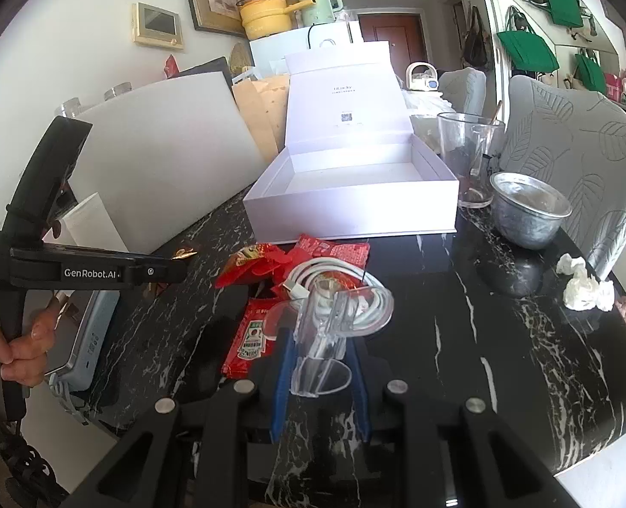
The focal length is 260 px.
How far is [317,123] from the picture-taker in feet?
1.43

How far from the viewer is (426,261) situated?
8.99 inches

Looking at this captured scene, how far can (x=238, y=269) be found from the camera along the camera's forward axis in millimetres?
216

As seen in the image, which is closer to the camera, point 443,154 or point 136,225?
point 443,154

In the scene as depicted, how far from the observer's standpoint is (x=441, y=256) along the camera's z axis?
229mm

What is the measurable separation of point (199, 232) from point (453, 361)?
358 mm

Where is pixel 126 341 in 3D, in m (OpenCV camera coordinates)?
(-0.197, 0.089, 0.214)

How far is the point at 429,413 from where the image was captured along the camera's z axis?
58 mm

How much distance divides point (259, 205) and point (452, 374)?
232mm

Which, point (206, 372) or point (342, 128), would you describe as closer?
point (206, 372)

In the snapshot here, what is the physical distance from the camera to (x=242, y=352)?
182 mm

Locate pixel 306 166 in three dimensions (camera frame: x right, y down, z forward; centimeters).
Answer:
(-1.3, -15.8, 45.6)

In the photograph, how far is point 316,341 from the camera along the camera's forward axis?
117mm

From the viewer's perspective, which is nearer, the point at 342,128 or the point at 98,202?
the point at 98,202

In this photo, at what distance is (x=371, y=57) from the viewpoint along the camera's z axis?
1.465 feet

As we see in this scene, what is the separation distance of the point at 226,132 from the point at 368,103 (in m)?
0.27

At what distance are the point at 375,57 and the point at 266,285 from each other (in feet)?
1.75
